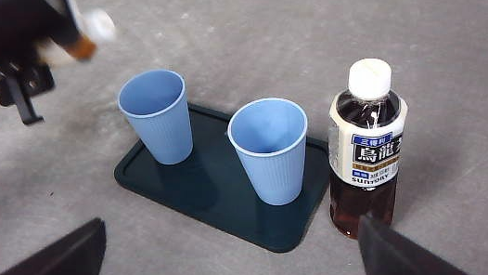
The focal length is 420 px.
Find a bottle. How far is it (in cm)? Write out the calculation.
Location: (367, 112)
Edge pixels: (329, 143), (399, 153)
Apparent size = sqrt((399 - 329)^2 + (153 - 143)^2) = 71 px
Actual size: about 5.9 cm
Depth = focal length * actual size / apparent size = 420 * 5.9 / 71 = 34.9 cm
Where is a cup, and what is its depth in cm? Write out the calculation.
Location: (266, 133)
Edge pixels: (255, 101), (299, 192)
Apparent size = sqrt((299 - 255)^2 + (192 - 101)^2) = 101 px
Actual size: about 11.7 cm
Depth = focal length * actual size / apparent size = 420 * 11.7 / 101 = 48.7 cm
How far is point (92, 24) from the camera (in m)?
0.36
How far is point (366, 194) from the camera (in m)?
0.39
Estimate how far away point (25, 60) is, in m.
0.35
